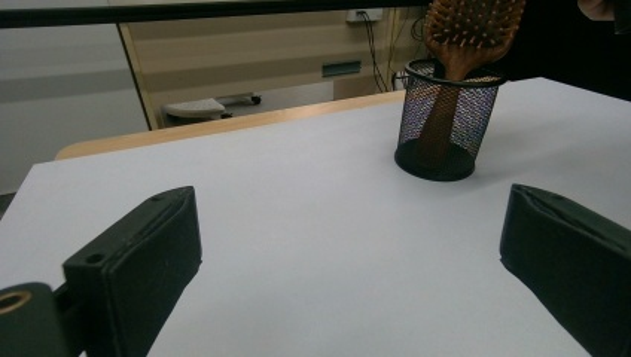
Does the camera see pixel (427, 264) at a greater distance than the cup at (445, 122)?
No.

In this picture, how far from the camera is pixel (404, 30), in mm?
It's 1590 millimetres away.

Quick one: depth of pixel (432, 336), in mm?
I'd say 183 millimetres.

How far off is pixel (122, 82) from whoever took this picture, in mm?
It's roughly 1216 millimetres from the lens.

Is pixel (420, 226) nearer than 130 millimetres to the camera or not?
No.

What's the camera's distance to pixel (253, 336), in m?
Roughly 0.183 metres from the viewpoint.

